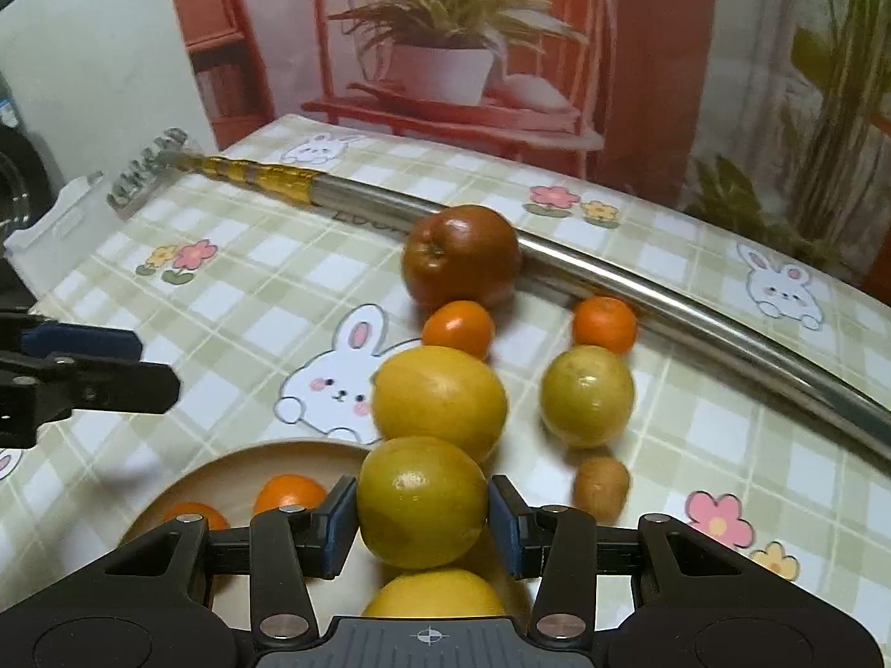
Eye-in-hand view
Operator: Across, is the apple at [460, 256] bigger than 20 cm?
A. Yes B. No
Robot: B
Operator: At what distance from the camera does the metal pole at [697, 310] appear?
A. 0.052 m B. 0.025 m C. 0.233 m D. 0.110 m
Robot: C
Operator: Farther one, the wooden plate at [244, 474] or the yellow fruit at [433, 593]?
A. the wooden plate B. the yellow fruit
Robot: A
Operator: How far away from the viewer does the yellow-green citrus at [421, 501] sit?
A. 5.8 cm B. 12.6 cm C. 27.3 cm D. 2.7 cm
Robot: B
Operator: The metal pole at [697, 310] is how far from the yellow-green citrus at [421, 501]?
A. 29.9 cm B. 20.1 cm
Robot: B
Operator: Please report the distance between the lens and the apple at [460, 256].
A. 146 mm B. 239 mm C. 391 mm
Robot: B
